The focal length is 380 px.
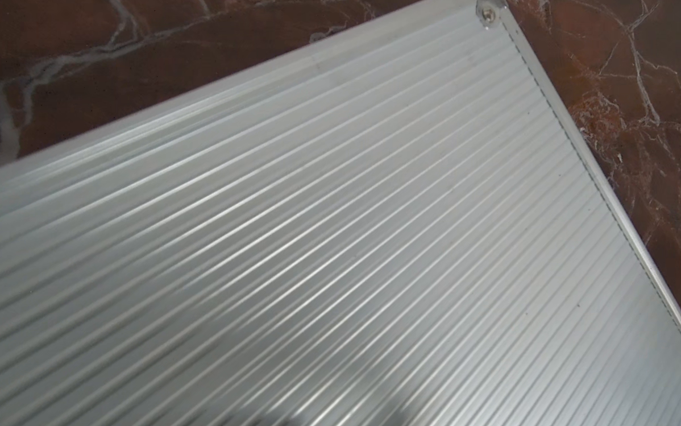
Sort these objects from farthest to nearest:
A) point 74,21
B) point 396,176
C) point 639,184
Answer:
point 639,184 → point 74,21 → point 396,176

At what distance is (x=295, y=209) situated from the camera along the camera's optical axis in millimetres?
113

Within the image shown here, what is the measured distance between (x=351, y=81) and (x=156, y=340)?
0.289 ft

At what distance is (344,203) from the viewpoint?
117 mm

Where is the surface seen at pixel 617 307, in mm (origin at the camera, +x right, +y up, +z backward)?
(115, -36, -138)

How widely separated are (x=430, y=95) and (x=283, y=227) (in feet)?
0.23

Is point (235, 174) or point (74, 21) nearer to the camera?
point (235, 174)

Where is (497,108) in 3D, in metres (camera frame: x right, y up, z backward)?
(0.063, 0.039, -0.148)

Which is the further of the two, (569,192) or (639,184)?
(639,184)

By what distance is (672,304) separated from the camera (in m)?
0.15

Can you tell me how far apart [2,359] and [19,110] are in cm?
10.5

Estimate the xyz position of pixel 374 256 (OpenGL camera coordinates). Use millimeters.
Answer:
(11, -13, -116)

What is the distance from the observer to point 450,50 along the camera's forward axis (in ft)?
0.49

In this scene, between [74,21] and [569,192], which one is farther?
[74,21]

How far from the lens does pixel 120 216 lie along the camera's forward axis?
10.0 cm

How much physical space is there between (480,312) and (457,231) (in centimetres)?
2.7

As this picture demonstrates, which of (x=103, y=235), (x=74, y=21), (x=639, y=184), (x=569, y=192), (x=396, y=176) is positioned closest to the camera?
(x=103, y=235)

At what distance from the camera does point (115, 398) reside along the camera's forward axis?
3.55 inches

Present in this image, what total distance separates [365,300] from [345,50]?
76 mm

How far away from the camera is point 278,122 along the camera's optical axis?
0.12 meters

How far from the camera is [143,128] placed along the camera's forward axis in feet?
0.35

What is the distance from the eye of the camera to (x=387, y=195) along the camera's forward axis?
123 mm

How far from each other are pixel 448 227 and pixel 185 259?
3.04 inches
